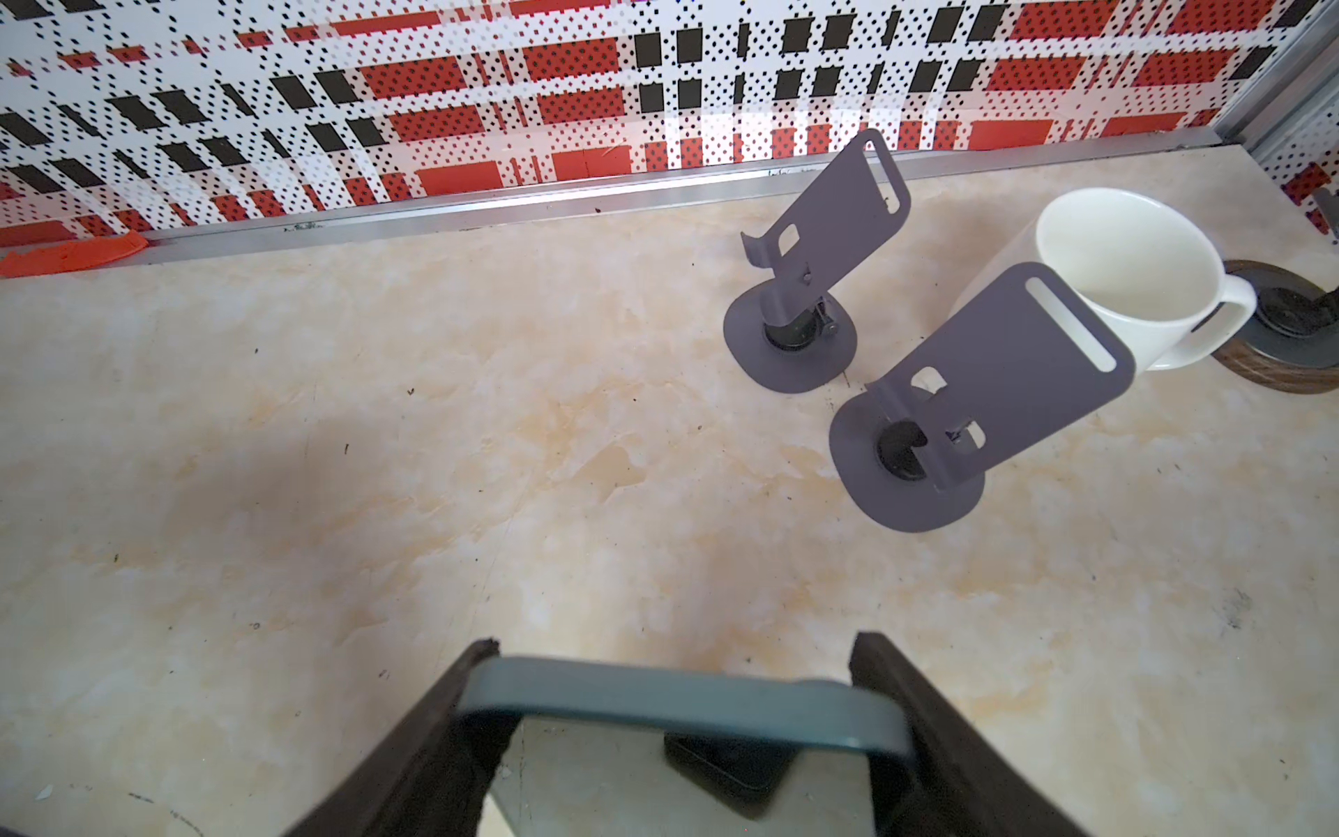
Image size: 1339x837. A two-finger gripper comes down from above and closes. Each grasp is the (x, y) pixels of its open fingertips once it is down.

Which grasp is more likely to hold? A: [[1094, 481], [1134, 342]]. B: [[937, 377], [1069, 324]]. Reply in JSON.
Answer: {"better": "B", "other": "slips"}

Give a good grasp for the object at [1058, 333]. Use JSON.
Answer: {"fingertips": [[967, 283], [1099, 449]]}

